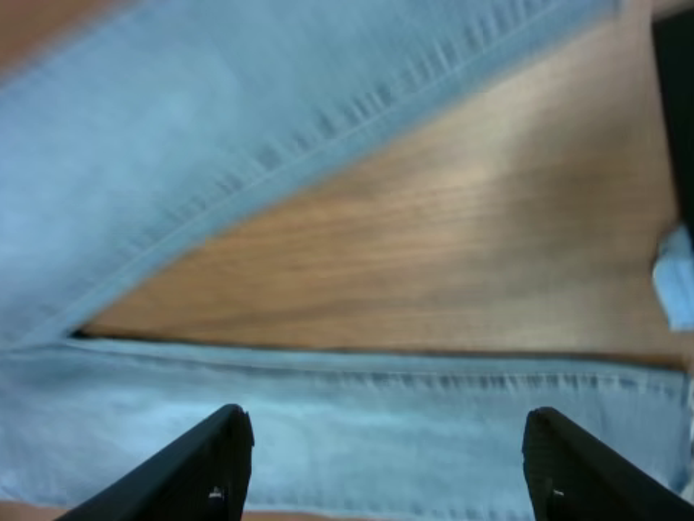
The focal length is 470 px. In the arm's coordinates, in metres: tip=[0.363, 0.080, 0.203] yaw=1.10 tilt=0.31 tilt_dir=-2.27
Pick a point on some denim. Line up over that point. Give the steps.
Denim: pixel (388, 431)
Where the gripper would land: (492, 196)
Offset right in the picture ≈ -0.065 m
Offset up in the picture ≈ -0.198 m
Picture right, in the arm's axes = (cos(yaw), sin(yaw)) = (cos(1.10), sin(1.10)) = (0.454, 0.891)
Picture up, in the arm's axes = (-sin(yaw), cos(yaw)) = (-0.891, 0.454)
Move = offset right × picture right + offset up × picture up = -0.065 × (0.454, 0.891) + (-0.198) × (-0.891, 0.454) = (0.147, -0.148) m
Goal = tip + move = (0.363, 0.080) + (0.147, -0.148) = (0.510, -0.068) m
Length of the move = √(0.147² + (-0.148)²) = 0.209 m
Lined up before moving (within 0.02 m)? 0.209 ≥ 0.02, so no
